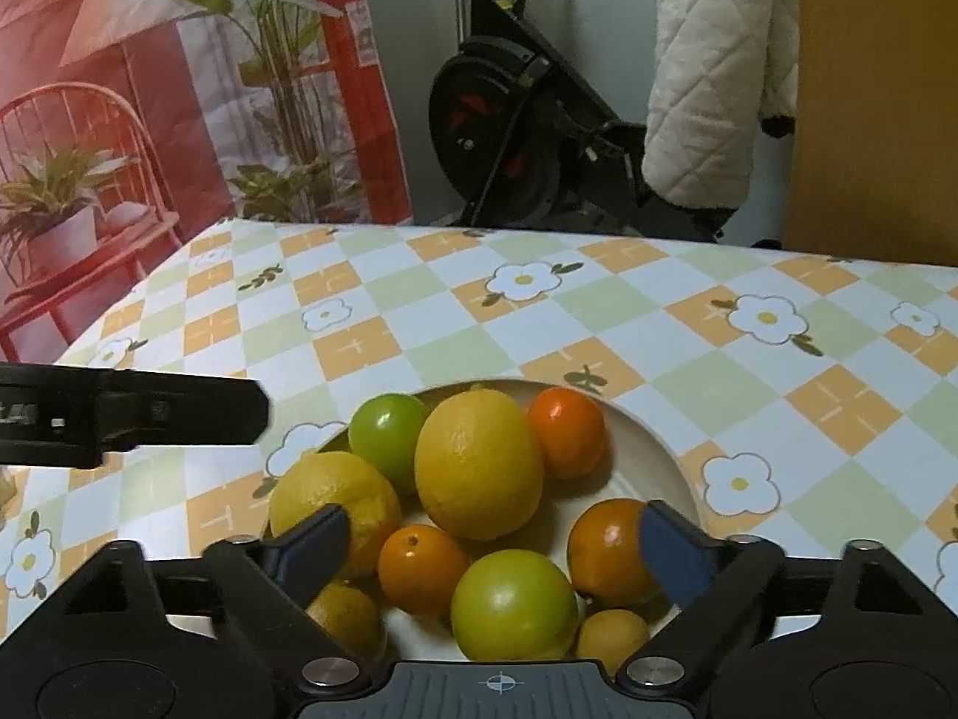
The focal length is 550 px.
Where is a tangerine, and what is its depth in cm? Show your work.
Location: (568, 431)
Opposite edges: (555, 387), (586, 476)
Apparent span = sqrt((586 - 555)**2 + (476 - 387)**2) = 94 px
True span ~ 4.4 cm
Distance from the camera = focal length * true span / apparent span = 550 * 4.4 / 94 = 25.7 cm
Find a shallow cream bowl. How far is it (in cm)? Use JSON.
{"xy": [656, 454], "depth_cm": 23.8}
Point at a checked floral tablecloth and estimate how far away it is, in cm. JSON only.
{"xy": [851, 336], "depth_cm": 30.5}
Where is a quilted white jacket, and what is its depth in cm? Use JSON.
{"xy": [720, 48], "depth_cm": 54.8}
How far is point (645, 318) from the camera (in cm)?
35.1
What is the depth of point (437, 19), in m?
1.315
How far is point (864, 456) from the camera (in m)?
0.238
